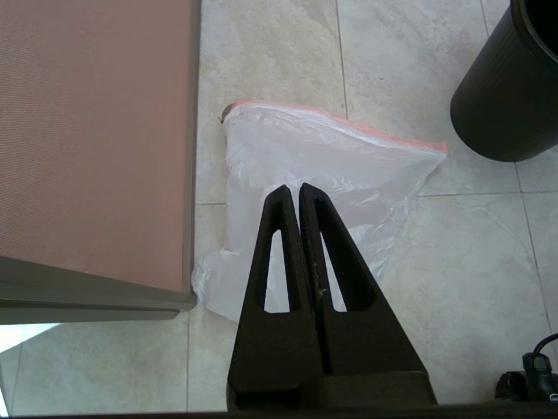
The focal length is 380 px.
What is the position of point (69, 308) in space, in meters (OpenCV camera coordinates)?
(-0.166, 0.078, 0.292)

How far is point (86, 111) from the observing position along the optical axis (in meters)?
0.326

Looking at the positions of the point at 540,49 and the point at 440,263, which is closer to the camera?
the point at 540,49

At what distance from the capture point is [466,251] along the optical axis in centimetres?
68.4

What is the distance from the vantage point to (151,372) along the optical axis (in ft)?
2.125

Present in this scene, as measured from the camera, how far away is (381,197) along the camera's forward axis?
61.2 centimetres

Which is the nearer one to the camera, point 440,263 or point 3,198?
point 3,198

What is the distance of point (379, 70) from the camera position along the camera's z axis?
2.645ft

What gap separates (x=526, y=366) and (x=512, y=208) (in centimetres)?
34.4

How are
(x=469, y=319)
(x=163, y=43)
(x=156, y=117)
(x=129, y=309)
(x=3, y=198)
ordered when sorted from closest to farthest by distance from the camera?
(x=3, y=198) → (x=129, y=309) → (x=156, y=117) → (x=163, y=43) → (x=469, y=319)

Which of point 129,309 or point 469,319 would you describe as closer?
point 129,309

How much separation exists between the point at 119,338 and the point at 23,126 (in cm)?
52.2

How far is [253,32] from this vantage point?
0.838 meters

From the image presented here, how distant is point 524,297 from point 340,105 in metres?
0.481

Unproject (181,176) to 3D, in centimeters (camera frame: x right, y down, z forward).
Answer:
(-16.2, -5.5, 61.9)

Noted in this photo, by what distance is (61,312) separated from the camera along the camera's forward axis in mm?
288

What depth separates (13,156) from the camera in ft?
0.758

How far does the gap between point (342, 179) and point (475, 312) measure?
33.2 centimetres

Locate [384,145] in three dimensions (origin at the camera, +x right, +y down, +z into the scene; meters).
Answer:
(0.182, -0.111, 0.674)

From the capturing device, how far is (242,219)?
0.577 metres

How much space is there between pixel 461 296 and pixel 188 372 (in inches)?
19.26

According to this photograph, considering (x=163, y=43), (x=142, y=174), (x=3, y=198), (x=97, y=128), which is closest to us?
(x=3, y=198)

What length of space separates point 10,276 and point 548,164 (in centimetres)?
84.0
